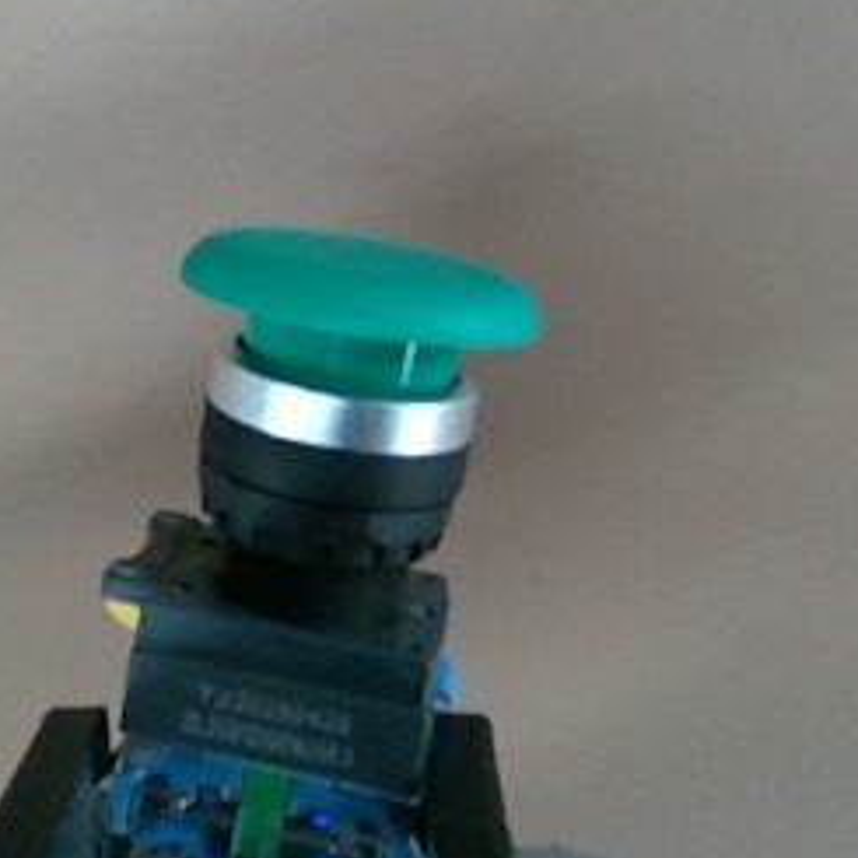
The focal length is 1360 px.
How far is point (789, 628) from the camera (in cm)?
31.5
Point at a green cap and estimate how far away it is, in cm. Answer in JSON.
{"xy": [355, 288], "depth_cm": 14.0}
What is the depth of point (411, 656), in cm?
14.1
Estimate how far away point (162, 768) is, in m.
0.147
